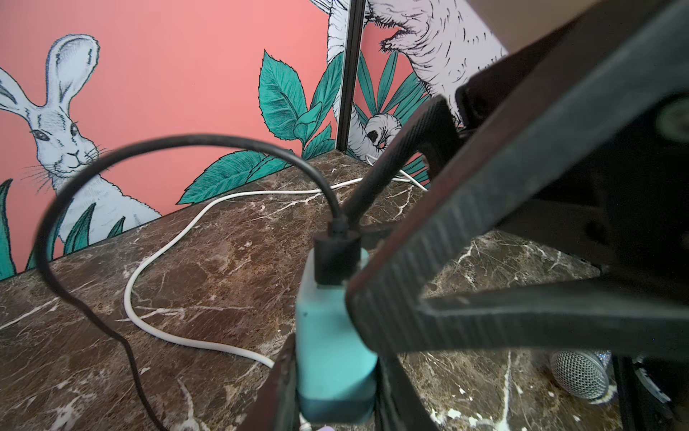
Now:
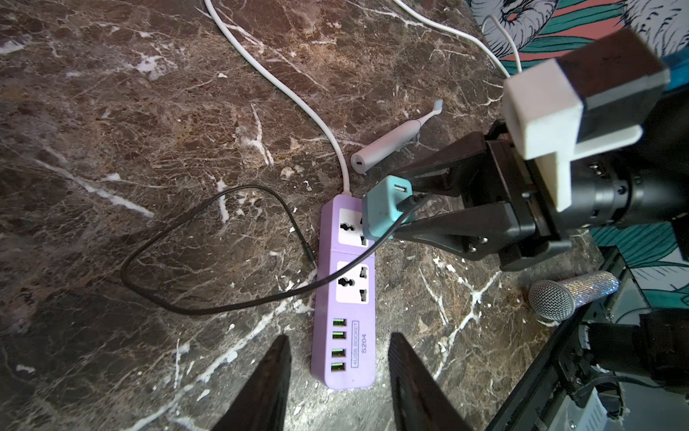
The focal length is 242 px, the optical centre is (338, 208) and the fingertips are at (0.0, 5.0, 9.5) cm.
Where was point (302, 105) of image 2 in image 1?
[223, 348]
